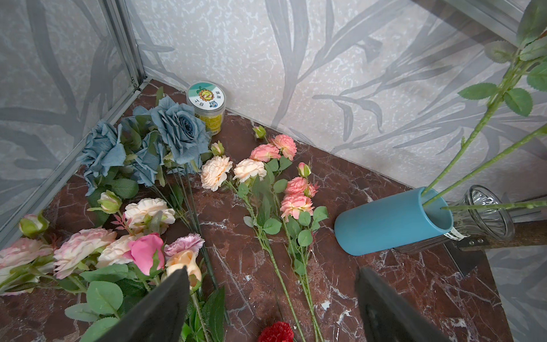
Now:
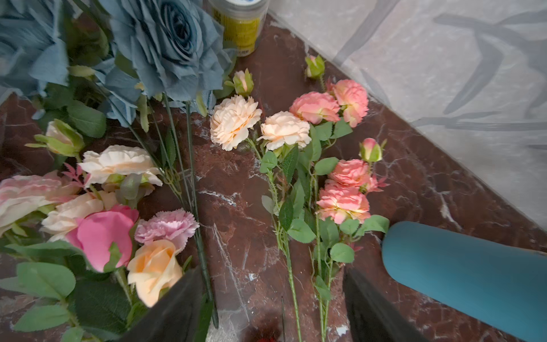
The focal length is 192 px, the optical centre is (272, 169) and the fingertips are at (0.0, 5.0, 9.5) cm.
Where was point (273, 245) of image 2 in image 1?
[258, 250]
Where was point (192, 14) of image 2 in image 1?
[191, 119]
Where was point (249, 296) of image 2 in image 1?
[249, 294]
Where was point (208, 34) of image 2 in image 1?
[199, 126]
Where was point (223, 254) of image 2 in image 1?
[224, 265]
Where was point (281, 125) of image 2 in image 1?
[245, 166]
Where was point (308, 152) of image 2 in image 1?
[267, 180]
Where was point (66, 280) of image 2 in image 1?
[117, 296]
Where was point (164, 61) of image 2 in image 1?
[181, 142]
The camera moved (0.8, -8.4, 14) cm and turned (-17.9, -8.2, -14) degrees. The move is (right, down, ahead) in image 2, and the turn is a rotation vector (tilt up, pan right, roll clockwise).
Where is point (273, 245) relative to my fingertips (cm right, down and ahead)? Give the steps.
In image 1: (258, 250)
Lens distortion: small
Without the rotation = (258, 250) rotated by (17.9, 8.2, 14) degrees = (275, 184)
Parallax in y = 184 - 245 = -61 px
Pixels from centre = 184 - 169 = 15 px
Depth = (focal length * move down - pixels from centre * move ahead) / parallax = (192 * (-8.4) - 15 * 14) / (-61) = (-1612.8 - 210) / (-61) = -1822.8 / (-61) = 29.9 cm
Right of the camera ~ 0.2 cm
Down from the camera ~ 11.0 cm
Offset = (right, down, depth) - fingertips = (0.2, 11.0, 29.9) - (0.0, 5.0, 9.5) = (0.2, 6.0, 20.4) cm
Between the fingers? no
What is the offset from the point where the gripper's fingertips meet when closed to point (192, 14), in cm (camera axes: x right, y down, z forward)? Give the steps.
In image 1: (191, 119)
Lens distortion: small
Without the rotation = (191, 119) rotated by (17.9, 8.2, 14) degrees = (235, 34)
Parallax in x = 235 - 192 = 43 px
Pixels from centre = 235 - 272 = -37 px
Depth = (focal length * move right - pixels from centre * move ahead) / parallax = (192 * 0.8 - (-37) * 14) / 43 = (153.6 - (-518)) / 43 = 671.6 / 43 = 15.6 cm
Right of the camera ~ -6.5 cm
Down from the camera ~ -11.9 cm
Offset = (right, down, depth) - fingertips = (-6.5, -11.9, 15.6) - (0.0, 5.0, 9.5) = (-6.5, -16.9, 6.1) cm
Between the fingers? no
